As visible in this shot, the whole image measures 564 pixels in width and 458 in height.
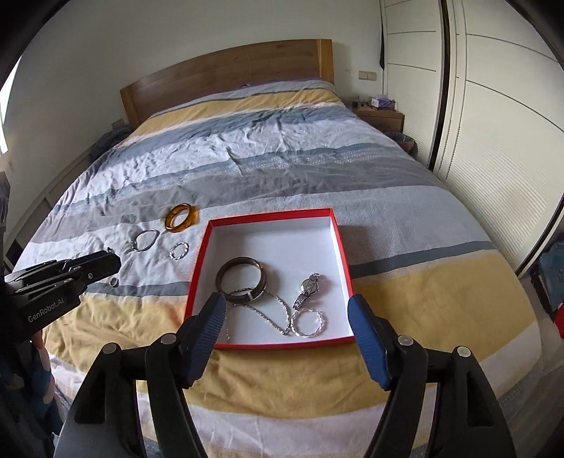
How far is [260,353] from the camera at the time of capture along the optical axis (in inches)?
9.09

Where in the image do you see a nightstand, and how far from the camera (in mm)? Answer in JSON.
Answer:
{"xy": [379, 116], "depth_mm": 1339}

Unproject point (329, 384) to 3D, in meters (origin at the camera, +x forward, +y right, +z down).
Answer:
(0.198, 0.046, 0.159)

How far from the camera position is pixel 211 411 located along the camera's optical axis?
177 mm

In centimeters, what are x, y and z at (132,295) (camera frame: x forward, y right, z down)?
(30.1, -26.9, 9.6)

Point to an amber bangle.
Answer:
(182,217)

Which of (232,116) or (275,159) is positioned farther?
(232,116)

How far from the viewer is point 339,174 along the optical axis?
0.48m

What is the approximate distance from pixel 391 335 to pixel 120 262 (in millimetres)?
218

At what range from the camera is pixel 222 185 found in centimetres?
49.5

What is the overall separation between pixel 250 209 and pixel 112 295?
32.0cm

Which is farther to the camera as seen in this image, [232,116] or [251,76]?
[251,76]

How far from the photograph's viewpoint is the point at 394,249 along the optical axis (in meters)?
0.31

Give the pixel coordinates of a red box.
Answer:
(337, 245)

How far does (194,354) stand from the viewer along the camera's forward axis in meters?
0.07

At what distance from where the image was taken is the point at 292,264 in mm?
320

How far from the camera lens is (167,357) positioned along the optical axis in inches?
2.45

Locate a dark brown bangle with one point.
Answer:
(240, 275)

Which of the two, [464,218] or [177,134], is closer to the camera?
[464,218]

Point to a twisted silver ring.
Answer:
(179, 251)

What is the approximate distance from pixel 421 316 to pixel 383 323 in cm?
20.7

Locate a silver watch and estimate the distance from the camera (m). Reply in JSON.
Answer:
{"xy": [307, 285], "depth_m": 0.285}

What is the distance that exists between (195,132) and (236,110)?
371 millimetres
